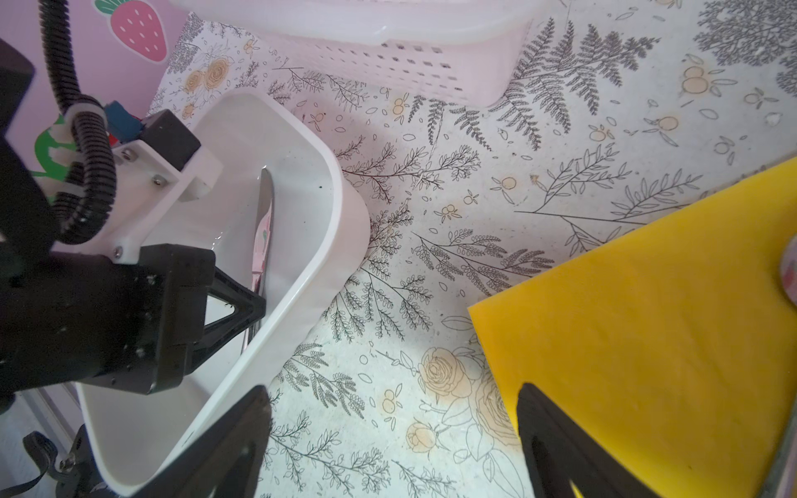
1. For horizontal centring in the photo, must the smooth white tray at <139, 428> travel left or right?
Right.
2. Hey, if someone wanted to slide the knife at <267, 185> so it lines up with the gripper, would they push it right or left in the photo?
Right.
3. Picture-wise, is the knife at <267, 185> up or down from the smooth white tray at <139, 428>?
Up.
